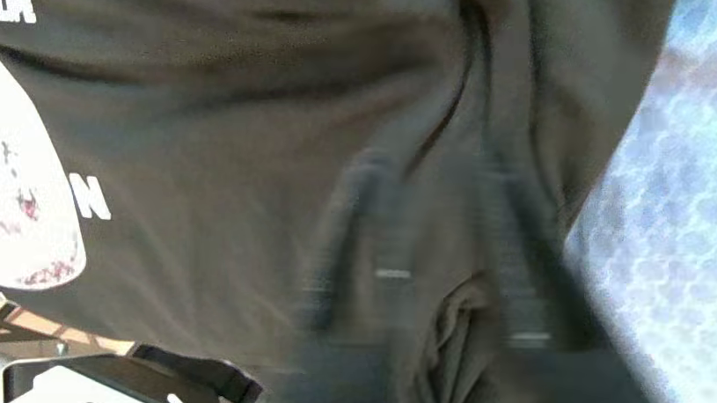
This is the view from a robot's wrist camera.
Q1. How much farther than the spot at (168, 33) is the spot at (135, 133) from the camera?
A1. Approximately 2.5 cm.

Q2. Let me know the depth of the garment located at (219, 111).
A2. It's 16.2 cm away.

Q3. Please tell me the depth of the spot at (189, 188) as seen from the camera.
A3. Approximately 17.9 cm.

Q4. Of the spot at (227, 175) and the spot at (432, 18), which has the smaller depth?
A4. That would be the spot at (432, 18).

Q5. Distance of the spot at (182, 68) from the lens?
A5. I'd say 16.2 cm.

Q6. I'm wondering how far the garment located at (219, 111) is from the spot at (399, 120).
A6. Looks like 5.5 cm.

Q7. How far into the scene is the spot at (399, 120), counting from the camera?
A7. Roughly 13.9 cm.

